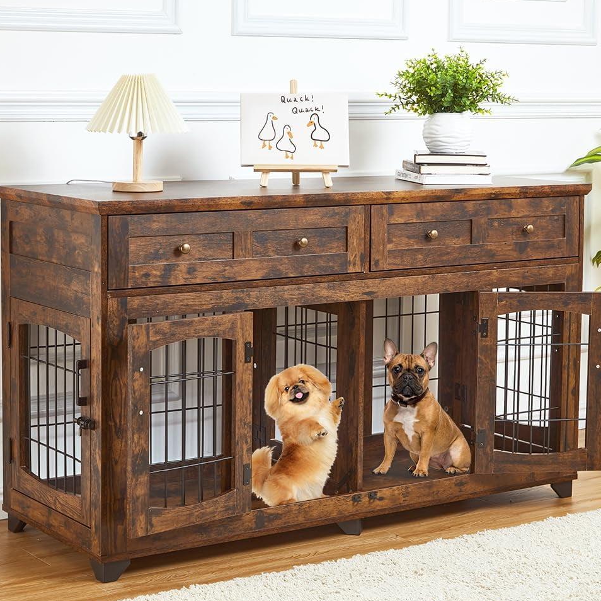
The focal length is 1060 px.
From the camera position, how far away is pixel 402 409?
2.95m

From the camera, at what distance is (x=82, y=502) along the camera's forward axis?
2453mm

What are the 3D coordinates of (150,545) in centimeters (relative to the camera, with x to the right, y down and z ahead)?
(-35, 57, 248)

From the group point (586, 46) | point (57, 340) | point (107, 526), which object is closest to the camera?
point (107, 526)

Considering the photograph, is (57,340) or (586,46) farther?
(586,46)

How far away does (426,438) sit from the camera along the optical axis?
9.56ft

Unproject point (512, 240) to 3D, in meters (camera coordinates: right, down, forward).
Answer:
(0.58, -0.16, 2.89)

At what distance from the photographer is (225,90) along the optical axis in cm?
312

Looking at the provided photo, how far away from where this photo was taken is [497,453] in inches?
113

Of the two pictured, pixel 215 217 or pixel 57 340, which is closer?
pixel 215 217

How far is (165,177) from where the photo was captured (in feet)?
9.99

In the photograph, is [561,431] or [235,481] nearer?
[235,481]

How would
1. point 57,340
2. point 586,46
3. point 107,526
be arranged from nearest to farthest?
1. point 107,526
2. point 57,340
3. point 586,46

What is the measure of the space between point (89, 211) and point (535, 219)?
1.26 metres

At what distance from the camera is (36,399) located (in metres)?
2.93

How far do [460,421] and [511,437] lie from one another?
0.23 m

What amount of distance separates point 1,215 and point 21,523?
0.80 metres

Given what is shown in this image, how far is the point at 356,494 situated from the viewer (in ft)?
9.01

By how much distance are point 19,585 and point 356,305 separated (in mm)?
1055

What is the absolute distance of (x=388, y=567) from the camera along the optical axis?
2.53 meters

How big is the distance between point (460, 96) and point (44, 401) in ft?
4.78

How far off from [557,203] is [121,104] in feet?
4.05

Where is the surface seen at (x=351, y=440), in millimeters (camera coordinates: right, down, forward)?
(131, 361, 2753)
